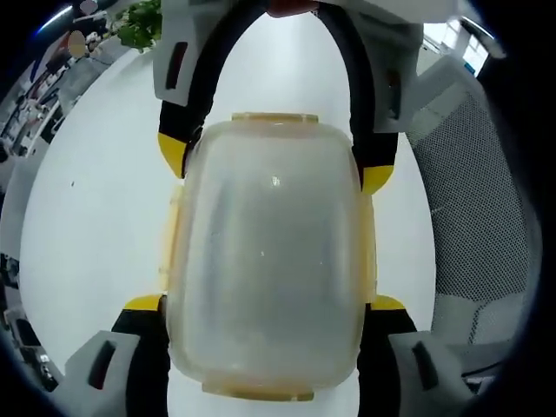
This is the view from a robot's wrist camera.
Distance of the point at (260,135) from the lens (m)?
0.14
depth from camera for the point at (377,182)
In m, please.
0.10
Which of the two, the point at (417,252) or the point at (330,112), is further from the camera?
point at (330,112)
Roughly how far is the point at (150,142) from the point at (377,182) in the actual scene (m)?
0.28
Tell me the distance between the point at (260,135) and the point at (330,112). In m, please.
0.14
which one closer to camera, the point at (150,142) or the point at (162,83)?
point at (162,83)
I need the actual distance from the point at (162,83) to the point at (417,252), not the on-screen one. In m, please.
0.26
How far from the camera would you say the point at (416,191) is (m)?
0.17
